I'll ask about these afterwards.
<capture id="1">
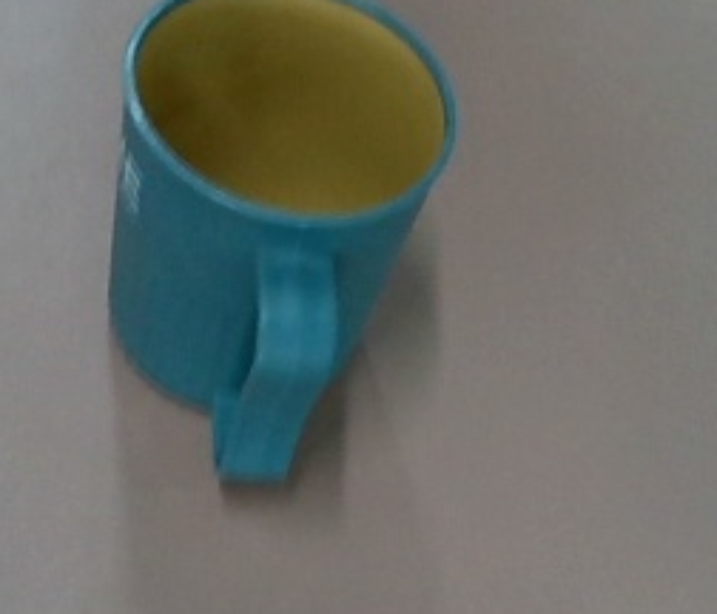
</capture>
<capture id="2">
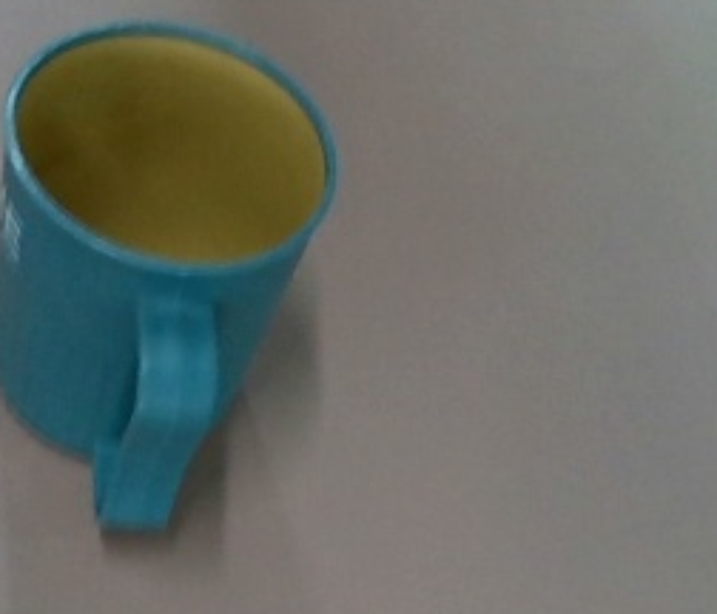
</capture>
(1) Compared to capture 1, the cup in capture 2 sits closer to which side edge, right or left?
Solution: Left
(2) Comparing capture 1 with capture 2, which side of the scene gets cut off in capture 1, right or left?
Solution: Right
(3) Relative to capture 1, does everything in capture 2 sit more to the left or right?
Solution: Left
